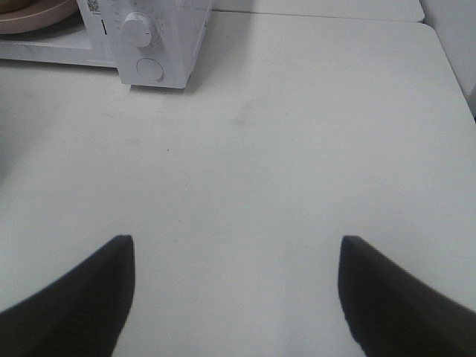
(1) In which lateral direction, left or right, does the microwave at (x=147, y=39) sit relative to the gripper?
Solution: Left.
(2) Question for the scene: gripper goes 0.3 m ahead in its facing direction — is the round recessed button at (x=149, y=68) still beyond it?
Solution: Yep.
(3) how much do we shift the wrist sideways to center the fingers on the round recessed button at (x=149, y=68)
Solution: Left: 0.109 m.
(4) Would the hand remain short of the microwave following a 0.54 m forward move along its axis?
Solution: Nope.
